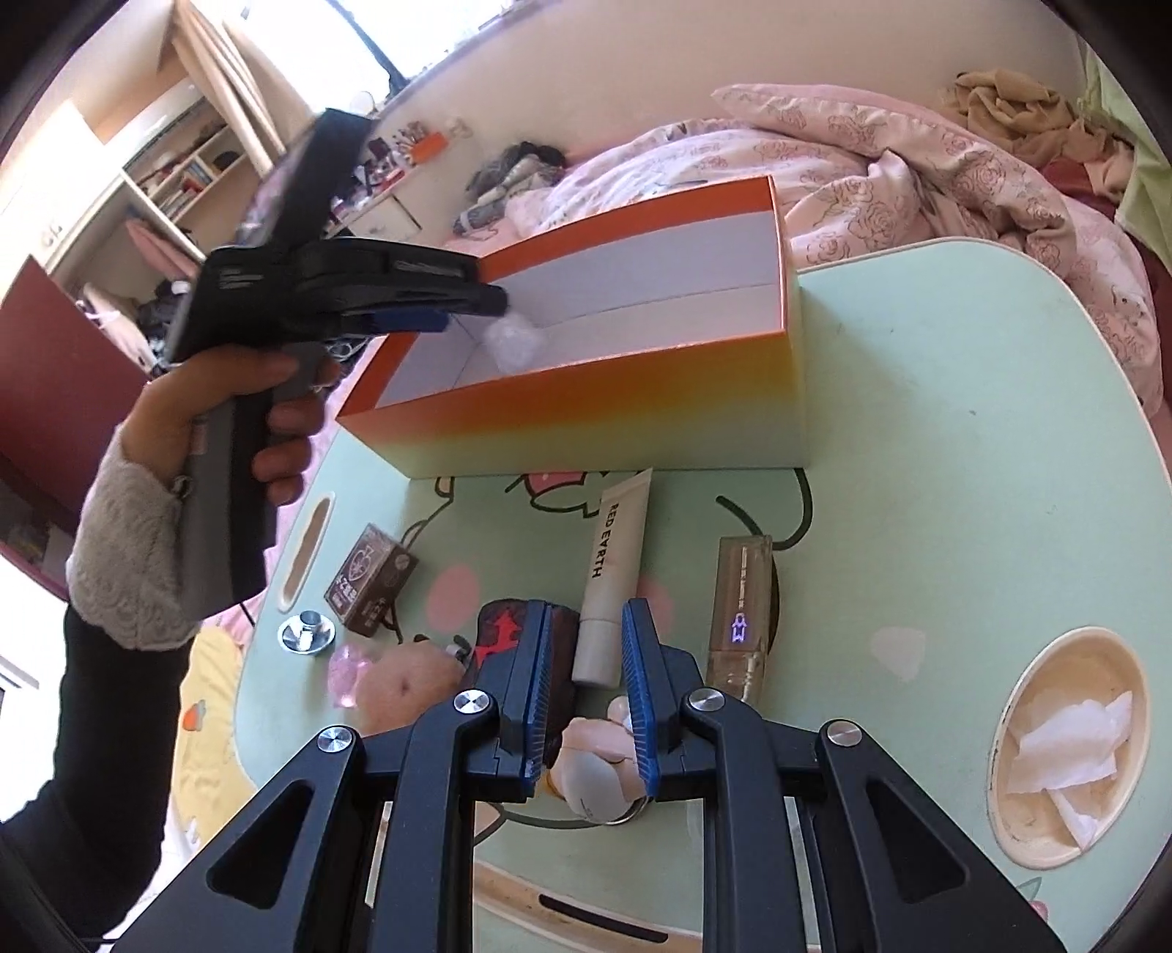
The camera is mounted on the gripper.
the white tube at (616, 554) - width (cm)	1.8
